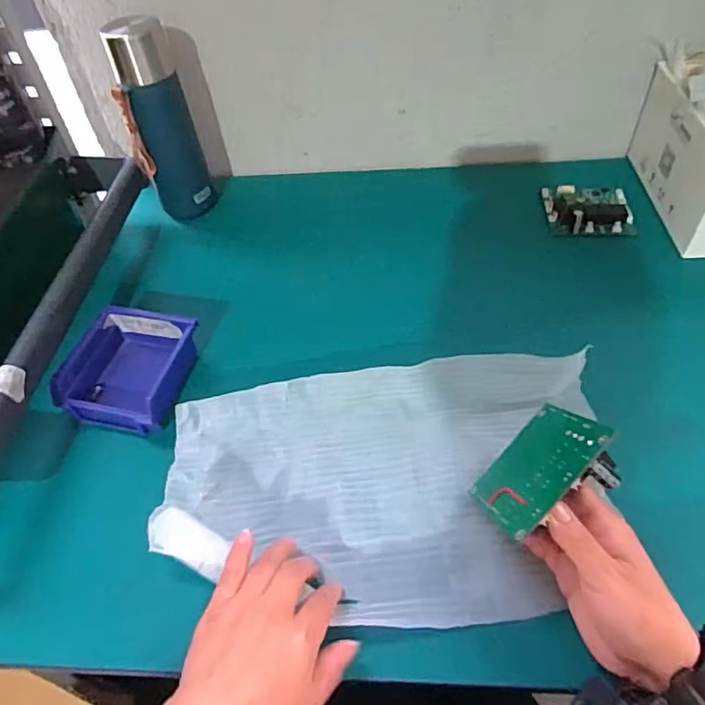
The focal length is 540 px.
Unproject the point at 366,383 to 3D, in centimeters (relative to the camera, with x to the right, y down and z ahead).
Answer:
(1.2, 2.7, 48.2)

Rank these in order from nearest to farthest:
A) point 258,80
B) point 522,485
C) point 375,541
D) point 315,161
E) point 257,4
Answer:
point 522,485
point 375,541
point 257,4
point 258,80
point 315,161

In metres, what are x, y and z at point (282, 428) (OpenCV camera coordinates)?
(-0.063, 0.066, 0.479)

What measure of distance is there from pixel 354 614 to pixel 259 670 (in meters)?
0.10

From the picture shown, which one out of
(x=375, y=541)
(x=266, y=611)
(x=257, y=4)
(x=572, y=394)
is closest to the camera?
(x=266, y=611)

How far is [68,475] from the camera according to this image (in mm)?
488

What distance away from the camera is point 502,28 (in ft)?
1.95

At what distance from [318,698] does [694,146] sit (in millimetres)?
591

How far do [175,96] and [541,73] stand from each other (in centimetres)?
42.8

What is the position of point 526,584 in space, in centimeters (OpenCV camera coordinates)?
(12.2, 16.3, 39.9)

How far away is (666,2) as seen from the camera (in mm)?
574

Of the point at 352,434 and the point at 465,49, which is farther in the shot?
the point at 465,49

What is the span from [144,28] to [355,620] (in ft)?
1.91

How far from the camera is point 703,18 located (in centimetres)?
58.2

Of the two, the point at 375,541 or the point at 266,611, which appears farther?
the point at 375,541

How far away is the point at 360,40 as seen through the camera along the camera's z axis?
0.62 meters

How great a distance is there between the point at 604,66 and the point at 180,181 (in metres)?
0.52

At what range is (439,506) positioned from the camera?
433mm

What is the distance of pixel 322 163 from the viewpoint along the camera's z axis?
0.73 metres

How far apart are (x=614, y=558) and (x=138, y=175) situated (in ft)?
1.99

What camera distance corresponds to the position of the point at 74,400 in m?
0.49

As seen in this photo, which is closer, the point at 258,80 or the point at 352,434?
the point at 352,434

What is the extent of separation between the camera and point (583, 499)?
14.61 inches
